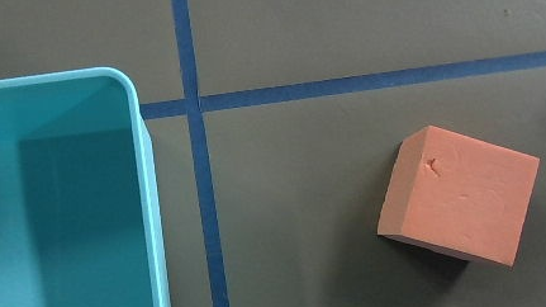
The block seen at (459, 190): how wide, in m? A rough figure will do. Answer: Just about 0.08 metres.
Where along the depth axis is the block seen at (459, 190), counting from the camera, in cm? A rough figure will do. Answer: 31 centimetres, roughly.
